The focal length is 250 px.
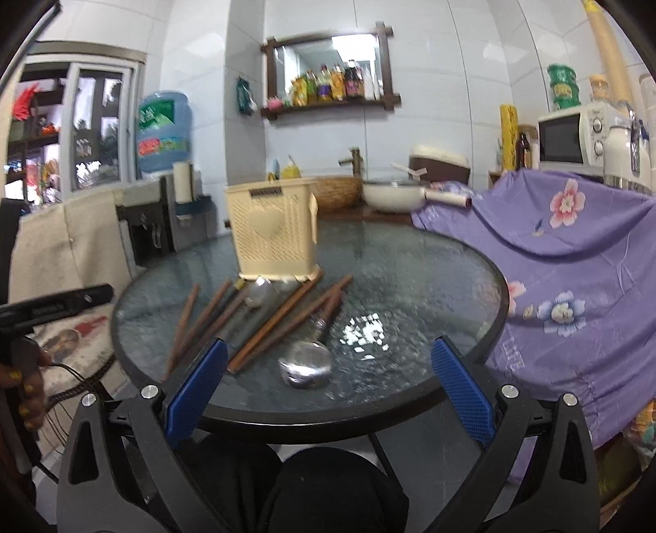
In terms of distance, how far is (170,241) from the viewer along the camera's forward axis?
939 mm

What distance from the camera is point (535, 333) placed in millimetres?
454

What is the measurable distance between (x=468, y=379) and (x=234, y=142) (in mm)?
1290

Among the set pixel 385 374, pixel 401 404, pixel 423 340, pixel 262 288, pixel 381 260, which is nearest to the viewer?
pixel 401 404

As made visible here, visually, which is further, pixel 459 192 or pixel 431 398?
pixel 459 192

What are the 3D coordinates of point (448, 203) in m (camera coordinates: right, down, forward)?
(0.428, -0.217, 0.803)

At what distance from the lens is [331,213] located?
100.4 cm

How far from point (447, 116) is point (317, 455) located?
148.7cm

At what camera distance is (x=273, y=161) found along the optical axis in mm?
1388

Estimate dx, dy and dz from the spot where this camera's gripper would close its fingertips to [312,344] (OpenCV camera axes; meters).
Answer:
(-0.015, 0.037, 0.097)

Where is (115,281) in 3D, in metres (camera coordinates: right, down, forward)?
(-1.033, 0.083, 0.904)

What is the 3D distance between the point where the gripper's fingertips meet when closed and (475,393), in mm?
80

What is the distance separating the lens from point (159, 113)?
77.9cm

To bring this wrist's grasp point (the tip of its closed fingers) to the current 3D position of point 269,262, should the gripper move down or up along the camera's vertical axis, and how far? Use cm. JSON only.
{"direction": "up", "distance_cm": 4.0}

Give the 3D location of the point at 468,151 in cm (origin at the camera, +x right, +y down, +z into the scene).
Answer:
(76.9, -62.0, 111.9)

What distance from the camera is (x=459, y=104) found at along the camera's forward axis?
103.4 cm

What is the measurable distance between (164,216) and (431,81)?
1489mm

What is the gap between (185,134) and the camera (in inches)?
37.51

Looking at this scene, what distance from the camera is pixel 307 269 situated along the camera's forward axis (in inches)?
15.86

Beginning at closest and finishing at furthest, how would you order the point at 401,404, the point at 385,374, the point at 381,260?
the point at 401,404 → the point at 385,374 → the point at 381,260

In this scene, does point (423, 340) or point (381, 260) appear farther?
point (381, 260)

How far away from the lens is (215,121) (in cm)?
96.8

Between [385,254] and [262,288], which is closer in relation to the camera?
[262,288]

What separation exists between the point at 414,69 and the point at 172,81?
4.396 feet

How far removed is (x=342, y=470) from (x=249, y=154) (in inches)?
53.83

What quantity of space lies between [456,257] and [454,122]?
105.6cm

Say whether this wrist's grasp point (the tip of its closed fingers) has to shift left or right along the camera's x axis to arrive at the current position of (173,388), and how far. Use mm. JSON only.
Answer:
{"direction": "left", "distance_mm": 53}
